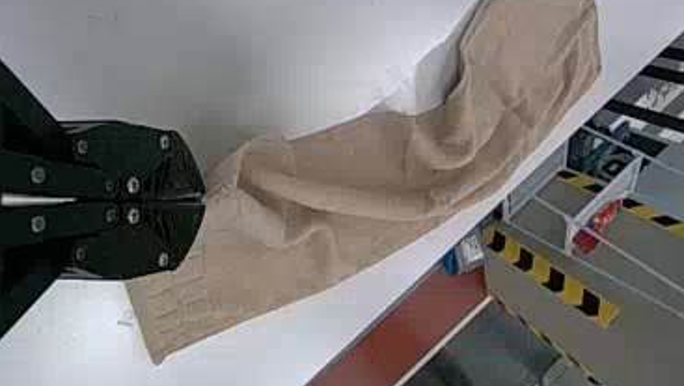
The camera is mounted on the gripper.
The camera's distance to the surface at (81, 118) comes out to 27.8 centimetres.
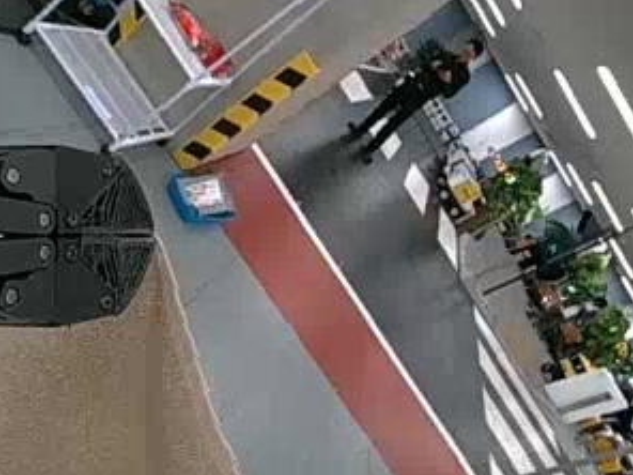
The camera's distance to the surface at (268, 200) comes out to 283.2 centimetres.
